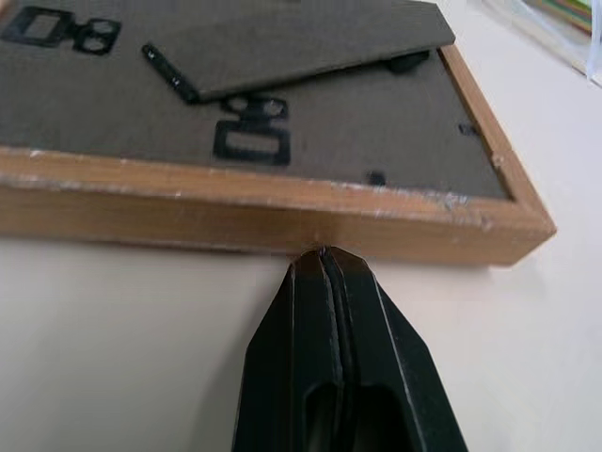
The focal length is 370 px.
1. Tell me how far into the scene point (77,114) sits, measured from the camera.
about 10 centimetres
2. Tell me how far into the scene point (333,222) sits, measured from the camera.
about 9 centimetres
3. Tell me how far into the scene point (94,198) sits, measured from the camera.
about 8 centimetres
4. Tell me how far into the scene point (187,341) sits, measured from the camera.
about 9 centimetres
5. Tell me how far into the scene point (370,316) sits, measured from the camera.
about 7 centimetres
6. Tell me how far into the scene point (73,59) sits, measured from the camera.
about 11 centimetres
